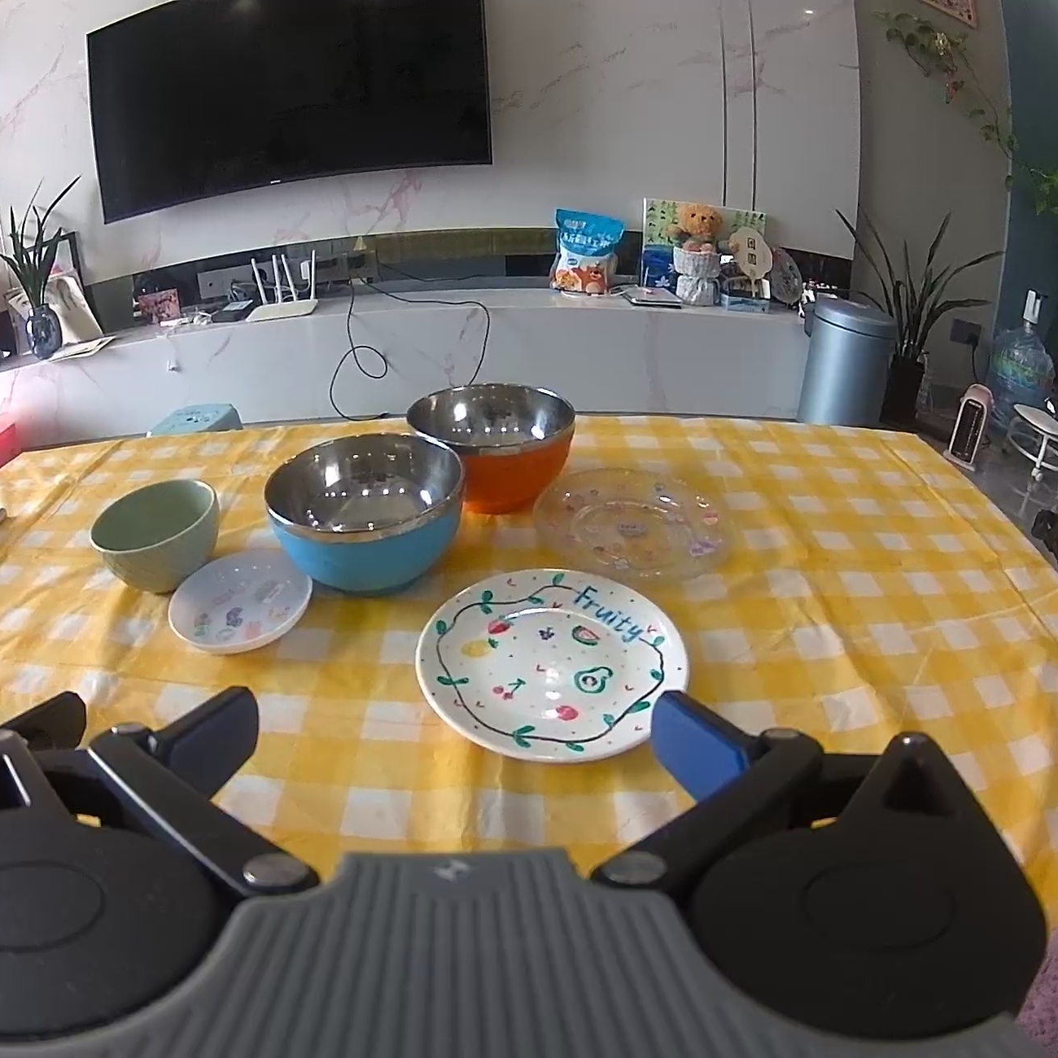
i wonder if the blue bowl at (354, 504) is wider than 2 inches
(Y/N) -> Y
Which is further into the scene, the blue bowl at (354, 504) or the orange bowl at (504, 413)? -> the orange bowl
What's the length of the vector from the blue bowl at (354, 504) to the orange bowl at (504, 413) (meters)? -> 0.157 meters
